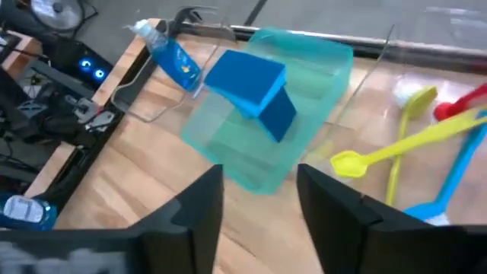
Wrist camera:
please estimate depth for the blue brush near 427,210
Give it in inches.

10.8 in

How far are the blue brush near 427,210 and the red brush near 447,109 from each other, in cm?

13.7 cm

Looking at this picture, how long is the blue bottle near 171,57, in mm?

171 mm

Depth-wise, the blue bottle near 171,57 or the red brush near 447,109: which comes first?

the red brush

